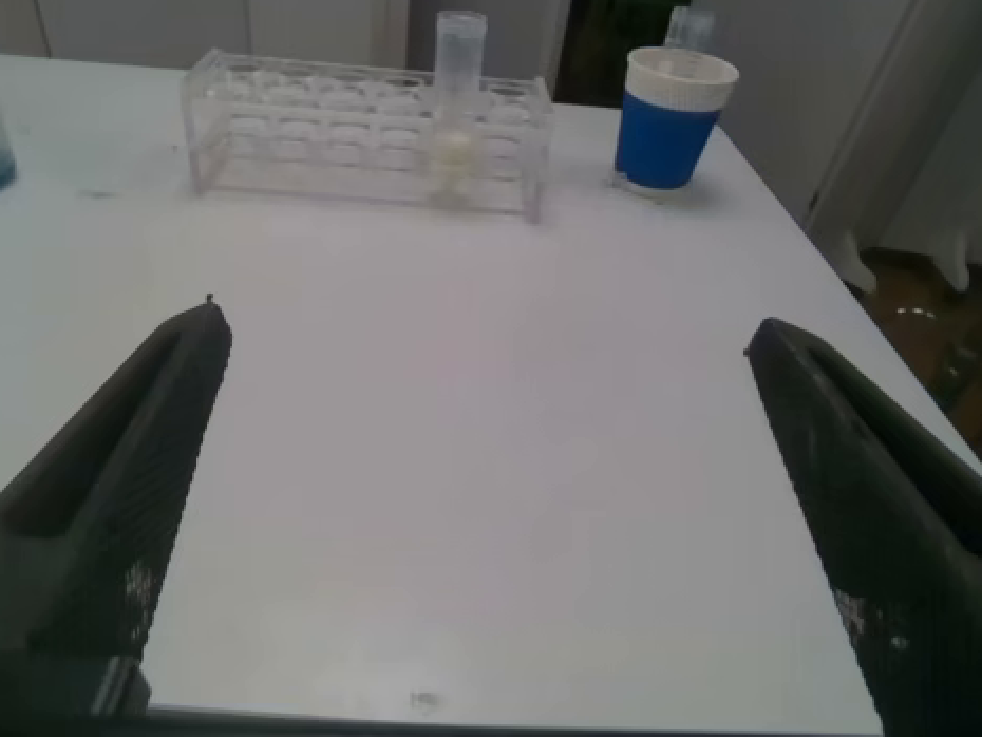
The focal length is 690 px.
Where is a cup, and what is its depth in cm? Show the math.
Pixel: (678, 81)
Edge pixels: (668, 189), (685, 48)
Apparent size = sqrt((685 - 668)^2 + (189 - 48)^2) = 142 px
Physical size: about 9.8 cm
Distance = focal length * physical size / apparent size = 690 * 9.8 / 142 = 47.6 cm
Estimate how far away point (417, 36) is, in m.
1.24
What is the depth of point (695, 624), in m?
0.25
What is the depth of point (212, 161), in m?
0.48
